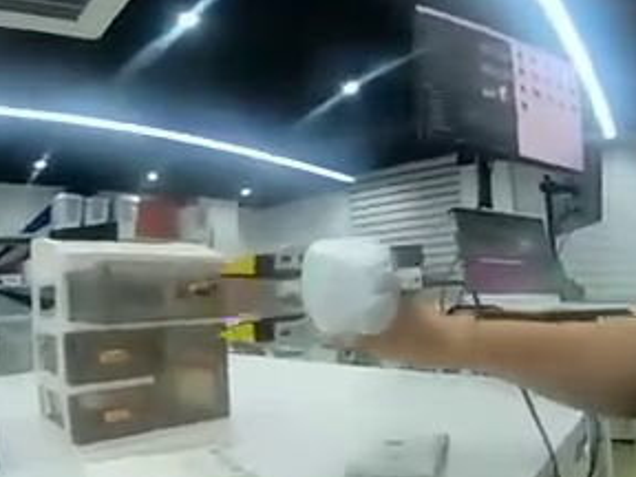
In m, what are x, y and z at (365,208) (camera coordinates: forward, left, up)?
(5.951, -0.606, 0.389)

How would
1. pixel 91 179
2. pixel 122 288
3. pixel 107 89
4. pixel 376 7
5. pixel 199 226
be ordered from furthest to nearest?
pixel 199 226
pixel 91 179
pixel 107 89
pixel 376 7
pixel 122 288

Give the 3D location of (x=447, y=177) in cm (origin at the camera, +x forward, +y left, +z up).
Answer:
(552.0, -156.9, 77.5)

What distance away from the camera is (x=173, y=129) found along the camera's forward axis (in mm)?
4278

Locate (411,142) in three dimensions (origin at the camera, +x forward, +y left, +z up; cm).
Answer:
(519.3, -106.9, 111.9)

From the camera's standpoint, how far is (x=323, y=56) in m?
3.45

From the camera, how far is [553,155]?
3.717 ft

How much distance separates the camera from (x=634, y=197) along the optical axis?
4.08m

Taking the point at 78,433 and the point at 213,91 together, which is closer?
the point at 78,433

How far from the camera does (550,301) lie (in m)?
1.04

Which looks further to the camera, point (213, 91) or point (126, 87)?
point (213, 91)

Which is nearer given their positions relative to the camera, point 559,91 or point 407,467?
point 407,467

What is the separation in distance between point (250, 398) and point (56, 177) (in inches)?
210.49

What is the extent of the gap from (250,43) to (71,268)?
3.10m

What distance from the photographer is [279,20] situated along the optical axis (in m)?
2.94

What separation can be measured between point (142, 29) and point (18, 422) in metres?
2.93

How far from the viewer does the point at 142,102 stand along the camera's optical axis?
377.3 centimetres

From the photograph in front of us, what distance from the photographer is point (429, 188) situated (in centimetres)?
560.3

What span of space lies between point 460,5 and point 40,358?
123.78 inches

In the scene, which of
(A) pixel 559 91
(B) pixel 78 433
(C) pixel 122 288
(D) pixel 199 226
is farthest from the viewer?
(D) pixel 199 226

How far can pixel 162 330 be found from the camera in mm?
529

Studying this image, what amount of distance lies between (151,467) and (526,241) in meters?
1.08

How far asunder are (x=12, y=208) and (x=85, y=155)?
1145mm
